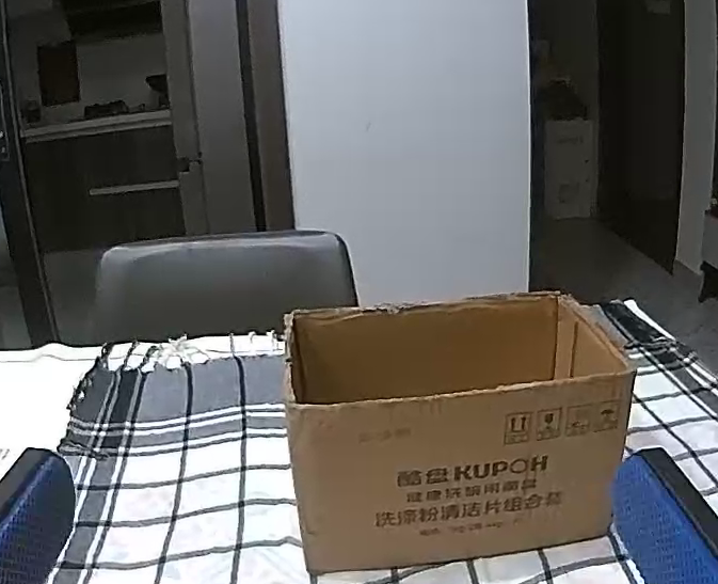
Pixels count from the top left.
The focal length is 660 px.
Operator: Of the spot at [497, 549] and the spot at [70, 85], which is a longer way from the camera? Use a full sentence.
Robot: Of the two, the spot at [497, 549] and the spot at [70, 85], the farther is the spot at [70, 85].
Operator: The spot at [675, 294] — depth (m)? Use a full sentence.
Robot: Measured from the camera, the spot at [675, 294] is 2.66 metres away.
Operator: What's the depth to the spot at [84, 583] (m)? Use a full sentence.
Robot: The spot at [84, 583] appears at a camera distance of 0.44 metres.
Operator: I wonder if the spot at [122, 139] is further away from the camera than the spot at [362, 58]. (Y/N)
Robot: Y
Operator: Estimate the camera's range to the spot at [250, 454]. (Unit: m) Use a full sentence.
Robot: From where the picture was taken, the spot at [250, 454] is about 0.61 metres away.
